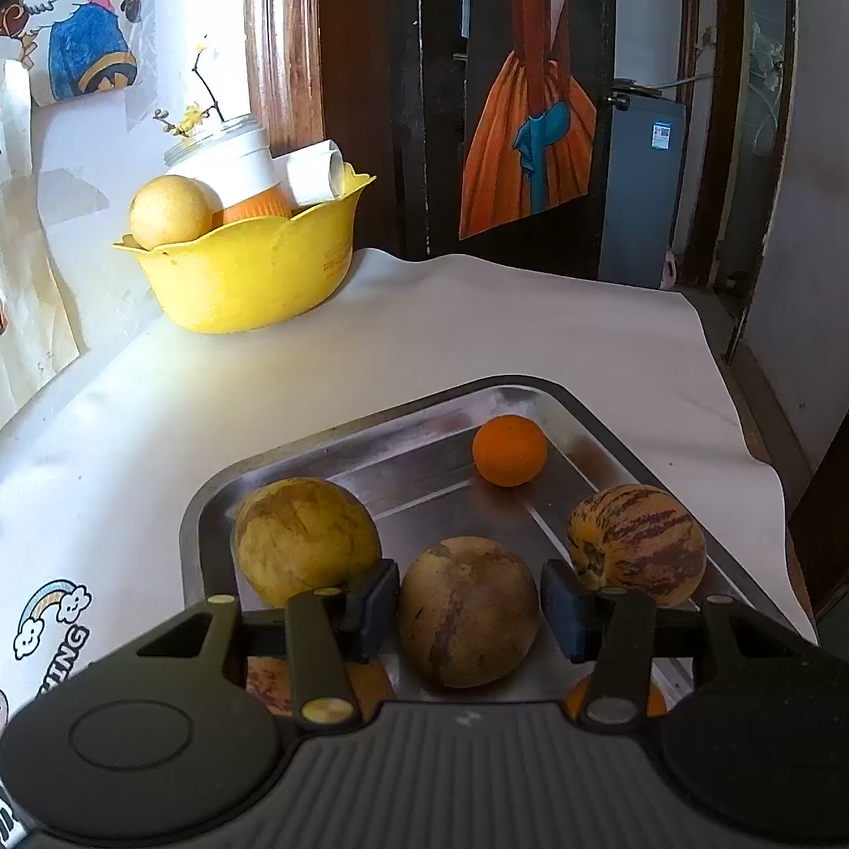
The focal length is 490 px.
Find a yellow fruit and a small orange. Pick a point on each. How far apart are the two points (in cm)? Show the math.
Yellow fruit: pixel (169, 208), depth ≈ 23.0 cm
Small orange: pixel (510, 449), depth ≈ 20.9 cm
Difference across the image ≈ 25.3 cm
Depth difference = 23.0 − 20.9 = 2.1 cm
Distance = √(difference across the image² + depth difference²) = √(25.3² + 2.1²) = 25.4 cm
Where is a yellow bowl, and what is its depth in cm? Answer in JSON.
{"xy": [253, 272], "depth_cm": 28.7}
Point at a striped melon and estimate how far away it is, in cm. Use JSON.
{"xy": [629, 535], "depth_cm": 14.9}
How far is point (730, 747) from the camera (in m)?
0.045
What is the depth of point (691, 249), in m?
1.977
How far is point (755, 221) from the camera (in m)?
1.669
